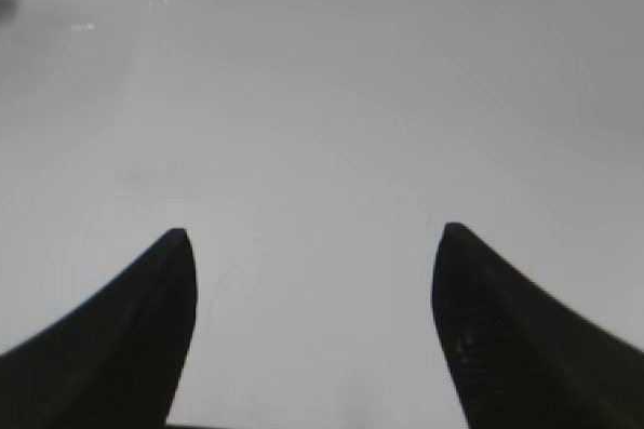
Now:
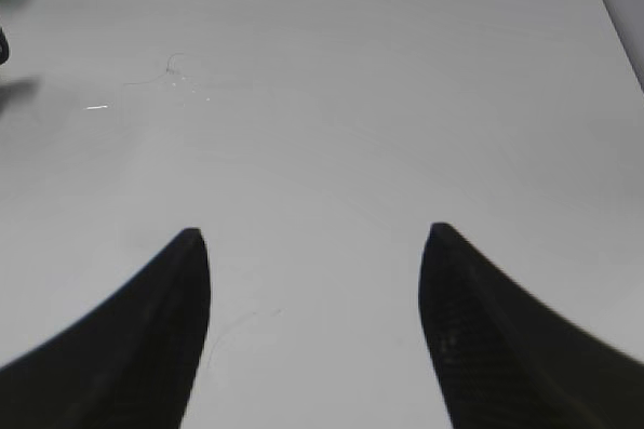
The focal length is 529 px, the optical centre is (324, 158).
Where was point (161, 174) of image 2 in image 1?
[153, 101]
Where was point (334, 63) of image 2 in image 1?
out of view
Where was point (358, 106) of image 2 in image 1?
[365, 27]
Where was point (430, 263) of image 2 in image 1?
on the gripper
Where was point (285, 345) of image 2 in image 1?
[283, 283]
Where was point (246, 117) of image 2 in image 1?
[244, 38]
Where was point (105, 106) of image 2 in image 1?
[91, 24]
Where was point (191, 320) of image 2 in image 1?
on the gripper
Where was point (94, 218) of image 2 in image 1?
[84, 149]
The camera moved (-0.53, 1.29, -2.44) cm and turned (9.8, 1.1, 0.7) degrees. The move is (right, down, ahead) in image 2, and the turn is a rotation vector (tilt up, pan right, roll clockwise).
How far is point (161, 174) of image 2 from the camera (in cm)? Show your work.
In image 1: (153, 101)
Lens distortion: small
With the camera's turn undone = (153, 101) rotated by (-9.8, -1.1, -0.7) degrees = (142, 194)
Parallax in y = 194 - 174 = 20 px
Pixels from centre = 194 - 158 = 36 px
Depth = (focal length * move down - pixels from centre * move ahead) / parallax = (529 * 1.29 - 36 * (-2.44)) / 20 = (682.41 - (-87.84)) / 20 = 770.25 / 20 = 38.5 cm
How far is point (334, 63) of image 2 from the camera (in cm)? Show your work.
In image 1: out of view, so can't triangulate
Depth by eye ≈ 46.2 cm
